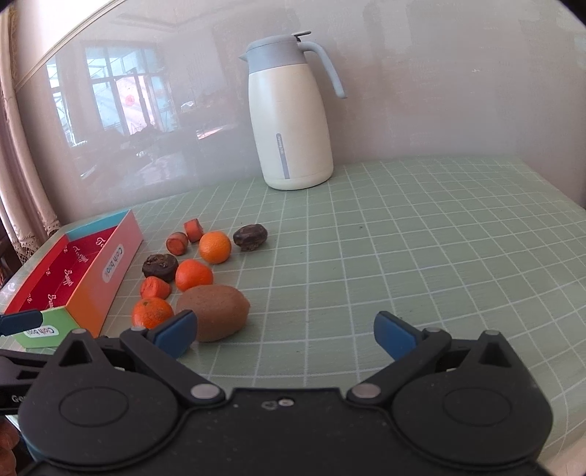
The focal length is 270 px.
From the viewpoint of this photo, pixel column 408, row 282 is 23 cm away.
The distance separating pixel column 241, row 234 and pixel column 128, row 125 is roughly 48 cm.
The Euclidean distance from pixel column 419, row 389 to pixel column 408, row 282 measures 20 cm.
